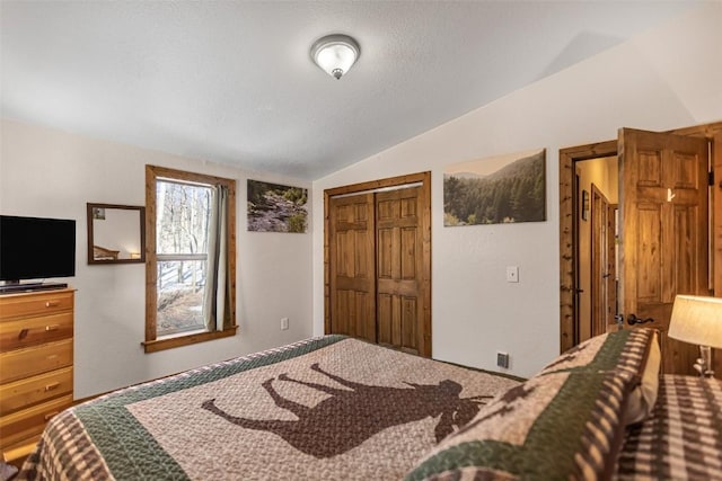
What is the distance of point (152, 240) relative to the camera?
3.18 meters

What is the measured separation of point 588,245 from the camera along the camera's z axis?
3559mm

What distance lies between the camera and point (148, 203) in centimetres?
316

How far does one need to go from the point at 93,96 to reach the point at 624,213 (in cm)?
346

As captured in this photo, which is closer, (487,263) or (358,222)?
(487,263)

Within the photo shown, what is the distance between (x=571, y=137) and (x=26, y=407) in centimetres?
423

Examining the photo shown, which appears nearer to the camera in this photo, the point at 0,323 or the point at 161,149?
the point at 0,323

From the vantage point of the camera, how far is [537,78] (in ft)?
9.11

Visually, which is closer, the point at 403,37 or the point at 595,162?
the point at 403,37

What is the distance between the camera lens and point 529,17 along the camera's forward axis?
2.06m

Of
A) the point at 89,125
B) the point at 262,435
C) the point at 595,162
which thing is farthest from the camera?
the point at 595,162

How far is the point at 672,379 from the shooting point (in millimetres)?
1174

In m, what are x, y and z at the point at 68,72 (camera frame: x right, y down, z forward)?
(-1.76, -1.01, 2.08)

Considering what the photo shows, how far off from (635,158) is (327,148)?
2.57 metres

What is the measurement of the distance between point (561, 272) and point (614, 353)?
1851 millimetres

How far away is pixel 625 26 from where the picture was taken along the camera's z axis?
90.0 inches

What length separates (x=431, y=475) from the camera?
63 centimetres

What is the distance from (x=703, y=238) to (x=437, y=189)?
197 centimetres

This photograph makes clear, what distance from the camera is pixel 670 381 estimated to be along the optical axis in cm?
115

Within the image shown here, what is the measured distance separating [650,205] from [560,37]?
124 cm

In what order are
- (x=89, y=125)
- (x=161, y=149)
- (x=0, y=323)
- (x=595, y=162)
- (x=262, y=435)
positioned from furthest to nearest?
1. (x=595, y=162)
2. (x=161, y=149)
3. (x=89, y=125)
4. (x=0, y=323)
5. (x=262, y=435)

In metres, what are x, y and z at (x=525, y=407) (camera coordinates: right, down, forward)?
(0.35, 0.35, 0.73)

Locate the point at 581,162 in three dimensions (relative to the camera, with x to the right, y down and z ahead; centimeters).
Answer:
(204, -72, 319)
